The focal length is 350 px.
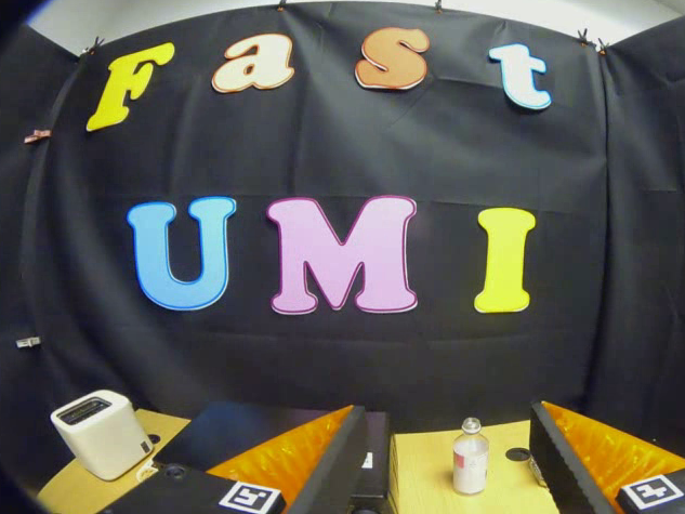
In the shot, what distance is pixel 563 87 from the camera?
857 mm

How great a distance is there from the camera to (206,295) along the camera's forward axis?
0.861 m

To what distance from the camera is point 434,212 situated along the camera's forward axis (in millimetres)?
845

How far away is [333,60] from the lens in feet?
2.830

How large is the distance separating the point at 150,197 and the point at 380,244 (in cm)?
65.4

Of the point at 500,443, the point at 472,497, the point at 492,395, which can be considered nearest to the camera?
the point at 472,497

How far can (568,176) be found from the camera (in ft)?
2.769

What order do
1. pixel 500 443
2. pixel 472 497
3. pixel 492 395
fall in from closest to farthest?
1. pixel 472 497
2. pixel 500 443
3. pixel 492 395

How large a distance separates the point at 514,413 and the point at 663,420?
43.9 centimetres

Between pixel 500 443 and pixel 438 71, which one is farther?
pixel 438 71

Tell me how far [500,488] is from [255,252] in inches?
30.61

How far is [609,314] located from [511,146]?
628mm

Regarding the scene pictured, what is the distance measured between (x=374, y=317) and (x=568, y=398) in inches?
25.95

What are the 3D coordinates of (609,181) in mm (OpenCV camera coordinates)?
(798, -286, 840)

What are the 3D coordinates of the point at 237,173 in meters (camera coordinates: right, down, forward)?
(-0.280, -0.239, 0.867)

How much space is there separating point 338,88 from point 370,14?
358 millimetres

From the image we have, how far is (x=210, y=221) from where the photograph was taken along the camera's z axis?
86.5 cm

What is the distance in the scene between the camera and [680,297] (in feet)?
1.861

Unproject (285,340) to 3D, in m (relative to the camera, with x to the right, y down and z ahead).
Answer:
(-0.149, 0.229, 0.847)

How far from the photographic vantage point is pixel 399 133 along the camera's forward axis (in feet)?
2.819

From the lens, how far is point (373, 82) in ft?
2.883

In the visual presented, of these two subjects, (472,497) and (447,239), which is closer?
(472,497)
